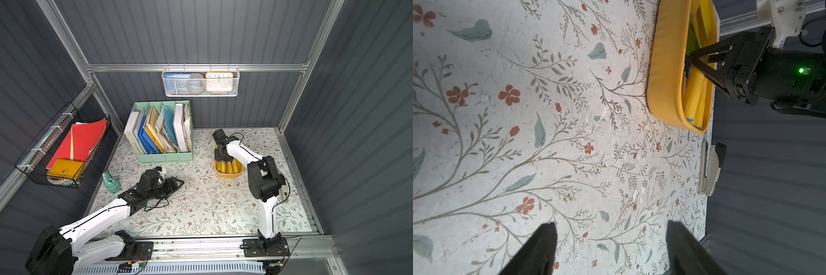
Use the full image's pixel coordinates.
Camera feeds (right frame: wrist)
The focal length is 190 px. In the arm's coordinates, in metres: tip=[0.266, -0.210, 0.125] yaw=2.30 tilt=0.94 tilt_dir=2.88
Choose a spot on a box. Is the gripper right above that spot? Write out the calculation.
Box: pixel (666, 75)
Where the gripper would land: (518, 186)
Offset right in the image ≈ 0.202 m
Offset up in the image ≈ 0.121 m
Image right, in the arm's axes = (cos(yaw), sin(yaw)) = (cos(2.30), sin(2.30)) = (-0.666, 0.746)
Image up, in the arm's axes = (-sin(yaw), cos(yaw)) = (-0.746, -0.666)
Move = offset right × image right + offset up × image up = 0.202 × (-0.666, 0.746) + 0.121 × (-0.746, -0.666) = (-0.225, 0.070) m
New position = tip + move = (0.266, -0.210) + (-0.225, 0.070) = (0.041, -0.140) m
Distance to move = √((-0.225)² + 0.070²) = 0.236 m
Lined up (within 0.02 m)? 0.236 ≥ 0.02, so no
